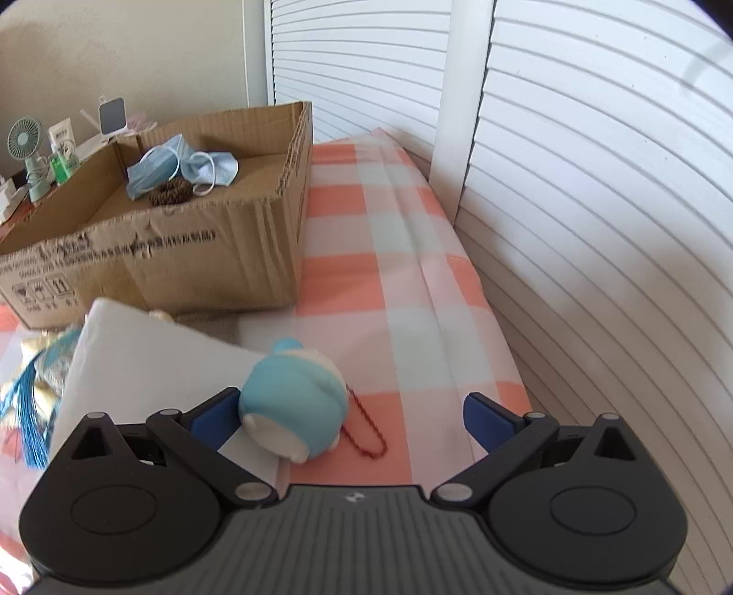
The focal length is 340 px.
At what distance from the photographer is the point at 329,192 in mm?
308

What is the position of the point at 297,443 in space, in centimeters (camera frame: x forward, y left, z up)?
(12.4, 2.3, -5.0)

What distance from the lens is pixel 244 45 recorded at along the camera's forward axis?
2.271 feet

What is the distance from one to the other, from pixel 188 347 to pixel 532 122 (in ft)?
0.934

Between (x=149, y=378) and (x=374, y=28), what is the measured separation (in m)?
0.502

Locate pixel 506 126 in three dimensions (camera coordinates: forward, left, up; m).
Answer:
(0.237, -0.127, 0.158)

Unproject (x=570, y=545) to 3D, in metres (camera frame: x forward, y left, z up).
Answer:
(0.040, -0.037, -0.040)

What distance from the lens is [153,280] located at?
0.171 metres

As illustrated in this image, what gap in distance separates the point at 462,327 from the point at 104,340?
7.77 inches

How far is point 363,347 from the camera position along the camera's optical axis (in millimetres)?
190

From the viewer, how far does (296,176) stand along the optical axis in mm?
195

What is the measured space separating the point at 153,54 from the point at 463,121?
2.873 feet

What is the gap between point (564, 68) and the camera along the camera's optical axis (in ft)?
0.533

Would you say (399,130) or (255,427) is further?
(399,130)

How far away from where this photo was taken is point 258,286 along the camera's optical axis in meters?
0.186

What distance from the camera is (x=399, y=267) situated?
0.775ft

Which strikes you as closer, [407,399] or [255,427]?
[255,427]

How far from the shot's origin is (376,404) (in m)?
0.166

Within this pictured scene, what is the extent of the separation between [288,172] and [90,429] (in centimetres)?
15.4

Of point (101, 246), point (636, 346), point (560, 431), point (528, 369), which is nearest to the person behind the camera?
point (560, 431)

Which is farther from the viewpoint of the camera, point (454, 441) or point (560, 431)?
point (454, 441)

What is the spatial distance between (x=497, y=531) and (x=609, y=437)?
5.8 centimetres

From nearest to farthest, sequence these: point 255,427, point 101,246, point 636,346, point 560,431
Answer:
point 560,431
point 255,427
point 101,246
point 636,346
